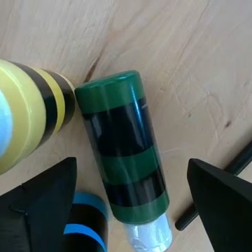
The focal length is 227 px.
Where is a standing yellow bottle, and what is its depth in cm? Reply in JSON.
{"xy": [8, 122], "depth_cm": 5.7}
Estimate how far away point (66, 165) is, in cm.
9.4
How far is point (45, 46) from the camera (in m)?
0.12
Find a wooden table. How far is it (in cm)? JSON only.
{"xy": [214, 63], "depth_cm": 12.7}
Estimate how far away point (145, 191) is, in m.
0.11
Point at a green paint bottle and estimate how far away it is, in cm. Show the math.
Position in the image: (125, 151)
Endpoints: (100, 174), (158, 157)
Size in pixels = sqrt((158 - 100)^2 + (174 - 157)^2) = 60 px
Physical size ≈ 3.1 cm
Distance from the camera = focal length * physical size / size in pixels = 227 * 3.1 / 60 = 11.7 cm
